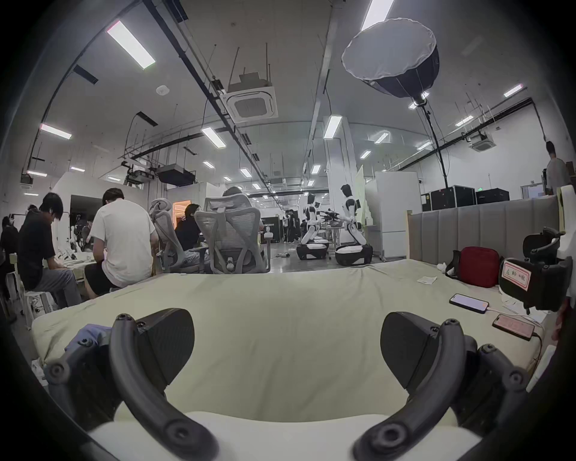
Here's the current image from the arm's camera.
Query: Camera distance of the surface at (x=311, y=346), in cm?
Result: 36 centimeters
Query: What's the depth of the surface at (x=364, y=125) in this frame, in cm?
Result: 595 centimeters
Query: Can you tell if the surface at (x=225, y=93) is more than 500 centimeters away from the camera? Answer yes or no.
Result: no
Query: If I'm looking through this camera, how far away is the surface at (x=260, y=85), in cm?
Result: 233 centimeters
Query: Please tell me the depth of the surface at (x=274, y=192) as seen from the camera. Report lengths in cm.
Result: 778 centimeters
Query: The surface at (x=235, y=267) is how far from the camera, in cm?
Result: 127 centimeters
